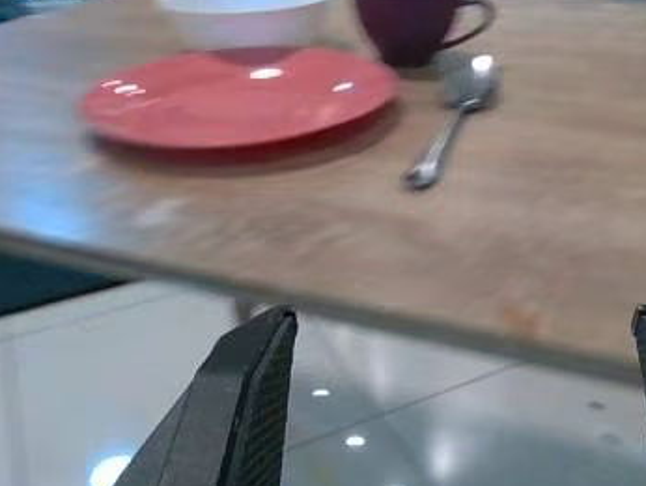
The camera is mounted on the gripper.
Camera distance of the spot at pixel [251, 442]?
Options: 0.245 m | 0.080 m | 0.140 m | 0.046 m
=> 0.080 m
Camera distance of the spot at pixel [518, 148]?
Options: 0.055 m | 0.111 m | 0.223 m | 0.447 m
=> 0.447 m
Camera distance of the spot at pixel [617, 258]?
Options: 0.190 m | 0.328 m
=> 0.328 m
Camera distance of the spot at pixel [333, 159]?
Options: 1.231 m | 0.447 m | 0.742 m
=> 0.447 m
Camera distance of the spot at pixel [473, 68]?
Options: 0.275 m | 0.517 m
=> 0.517 m
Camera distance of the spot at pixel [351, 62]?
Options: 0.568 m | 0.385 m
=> 0.568 m
